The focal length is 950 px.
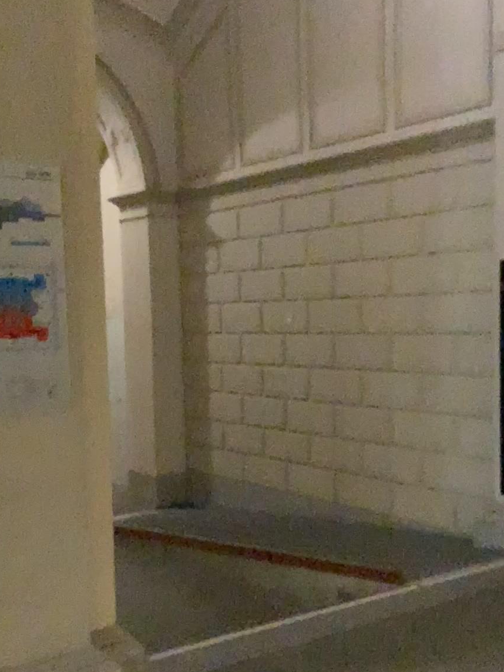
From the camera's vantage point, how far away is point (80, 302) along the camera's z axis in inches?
140

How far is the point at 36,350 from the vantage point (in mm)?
3471

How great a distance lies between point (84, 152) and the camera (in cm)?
360

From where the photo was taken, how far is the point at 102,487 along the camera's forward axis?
3.60 metres

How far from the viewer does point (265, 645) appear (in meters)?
4.14

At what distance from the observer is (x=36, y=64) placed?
3482 mm
